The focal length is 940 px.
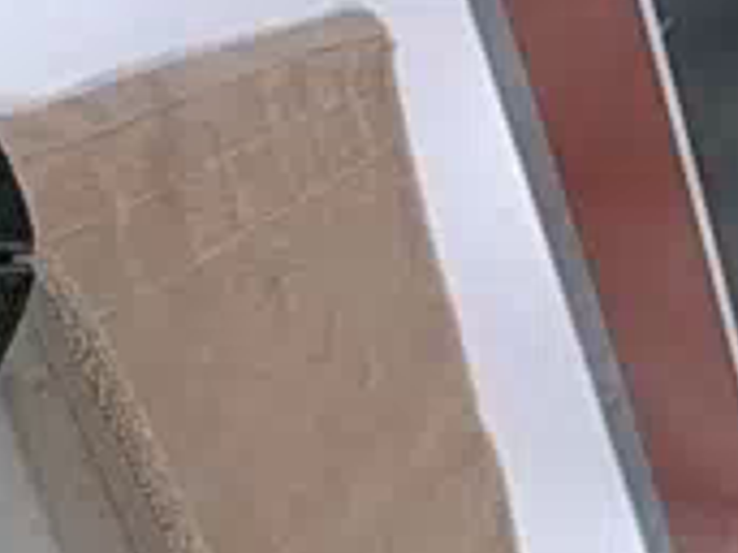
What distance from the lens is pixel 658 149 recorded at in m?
2.959

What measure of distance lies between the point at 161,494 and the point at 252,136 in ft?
0.467

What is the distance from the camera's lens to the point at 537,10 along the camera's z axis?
237.0cm

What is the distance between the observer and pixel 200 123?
350 mm

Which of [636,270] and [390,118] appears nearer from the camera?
[390,118]

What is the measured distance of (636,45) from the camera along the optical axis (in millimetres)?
2871

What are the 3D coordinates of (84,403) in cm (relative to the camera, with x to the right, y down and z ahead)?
(-9.4, 4.2, 30.7)

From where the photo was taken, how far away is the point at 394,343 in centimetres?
43.8

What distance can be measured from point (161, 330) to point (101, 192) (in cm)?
5.3

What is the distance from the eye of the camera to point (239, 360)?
0.359 metres

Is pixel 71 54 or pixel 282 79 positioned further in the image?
pixel 282 79

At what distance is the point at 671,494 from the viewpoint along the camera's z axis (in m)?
2.852

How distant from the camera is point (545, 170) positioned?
92.45 inches

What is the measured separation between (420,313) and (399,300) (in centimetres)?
1.9

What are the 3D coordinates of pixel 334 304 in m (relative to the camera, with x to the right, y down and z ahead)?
(-0.015, 0.012, 0.404)

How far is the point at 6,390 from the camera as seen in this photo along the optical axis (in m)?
0.286

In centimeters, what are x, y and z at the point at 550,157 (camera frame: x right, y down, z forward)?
(45.4, -30.0, 236.8)

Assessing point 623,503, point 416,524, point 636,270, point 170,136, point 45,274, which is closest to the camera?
point 45,274

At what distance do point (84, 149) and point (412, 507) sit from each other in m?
0.230

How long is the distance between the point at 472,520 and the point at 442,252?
136 millimetres

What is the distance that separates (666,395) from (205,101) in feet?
8.987

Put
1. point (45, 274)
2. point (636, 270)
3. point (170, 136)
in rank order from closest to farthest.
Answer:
1. point (45, 274)
2. point (170, 136)
3. point (636, 270)

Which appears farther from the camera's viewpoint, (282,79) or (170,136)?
(282,79)
